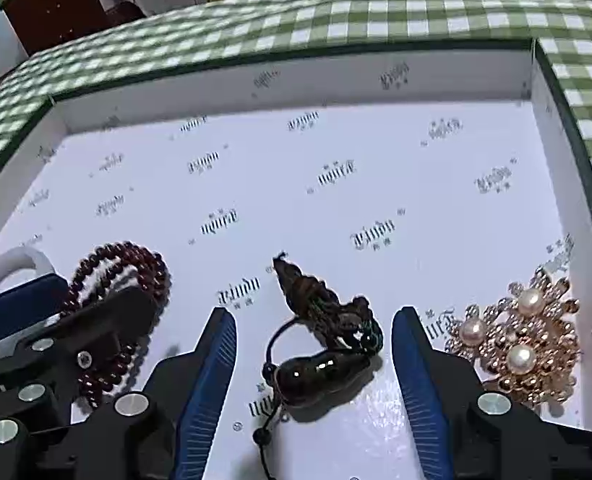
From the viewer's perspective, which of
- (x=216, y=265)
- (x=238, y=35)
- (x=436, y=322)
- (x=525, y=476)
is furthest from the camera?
(x=238, y=35)

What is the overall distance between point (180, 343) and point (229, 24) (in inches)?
11.70

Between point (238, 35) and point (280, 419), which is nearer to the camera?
point (280, 419)

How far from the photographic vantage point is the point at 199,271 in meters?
0.190

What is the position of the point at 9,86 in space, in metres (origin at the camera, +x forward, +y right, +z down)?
(0.462, -0.372, -0.189)

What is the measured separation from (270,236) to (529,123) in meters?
0.138

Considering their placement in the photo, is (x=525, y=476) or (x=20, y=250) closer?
(x=525, y=476)

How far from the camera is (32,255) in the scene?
21.2cm

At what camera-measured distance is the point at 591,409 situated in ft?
0.348

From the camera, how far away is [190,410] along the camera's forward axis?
0.082 metres

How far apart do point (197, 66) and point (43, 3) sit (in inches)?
80.40

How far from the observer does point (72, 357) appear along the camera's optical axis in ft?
0.371

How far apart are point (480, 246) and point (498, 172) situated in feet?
0.138

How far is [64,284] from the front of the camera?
0.178 metres

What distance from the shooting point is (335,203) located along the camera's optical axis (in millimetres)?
194

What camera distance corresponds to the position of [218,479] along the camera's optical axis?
13.2 cm

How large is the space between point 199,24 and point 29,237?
0.901 ft

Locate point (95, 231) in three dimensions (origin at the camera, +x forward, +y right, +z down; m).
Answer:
(0.226, -0.109, -0.003)

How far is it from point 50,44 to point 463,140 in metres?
2.218

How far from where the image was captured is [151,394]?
0.085 metres

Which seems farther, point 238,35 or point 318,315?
point 238,35

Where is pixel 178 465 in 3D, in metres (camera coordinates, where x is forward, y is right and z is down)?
(0.069, -0.021, 0.040)

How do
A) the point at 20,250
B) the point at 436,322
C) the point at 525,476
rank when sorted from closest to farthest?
1. the point at 525,476
2. the point at 436,322
3. the point at 20,250
